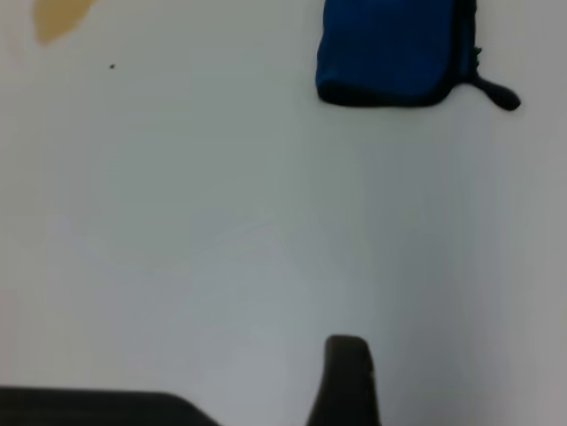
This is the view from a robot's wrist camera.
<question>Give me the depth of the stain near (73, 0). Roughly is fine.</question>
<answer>23 inches</answer>
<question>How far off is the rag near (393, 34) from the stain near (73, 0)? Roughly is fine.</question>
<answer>10 inches</answer>
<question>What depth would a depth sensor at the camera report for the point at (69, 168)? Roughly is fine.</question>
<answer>21 inches</answer>
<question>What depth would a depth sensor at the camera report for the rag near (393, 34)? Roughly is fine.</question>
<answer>21 inches</answer>
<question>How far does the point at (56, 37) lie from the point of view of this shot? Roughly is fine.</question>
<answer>22 inches</answer>
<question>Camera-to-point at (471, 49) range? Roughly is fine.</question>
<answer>21 inches</answer>
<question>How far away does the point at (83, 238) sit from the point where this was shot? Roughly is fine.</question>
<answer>21 inches</answer>
